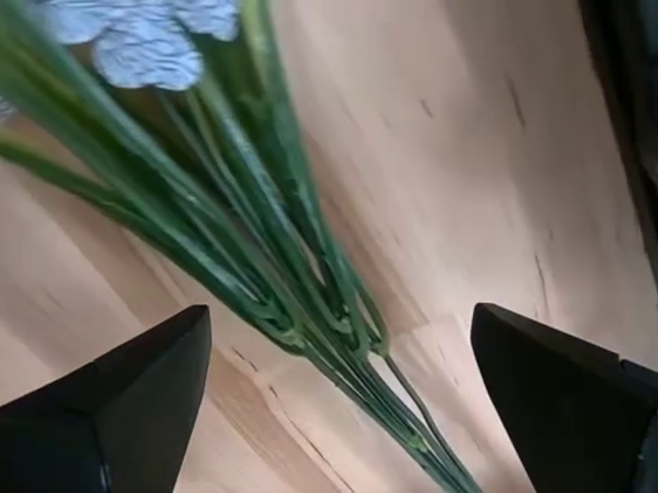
**Can you see the green stems? Write 1 for yes and 0 for no.**
1

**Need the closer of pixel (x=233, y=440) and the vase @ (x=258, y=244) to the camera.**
Not in view.

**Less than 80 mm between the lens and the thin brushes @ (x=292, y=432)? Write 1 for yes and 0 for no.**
Not in the image.

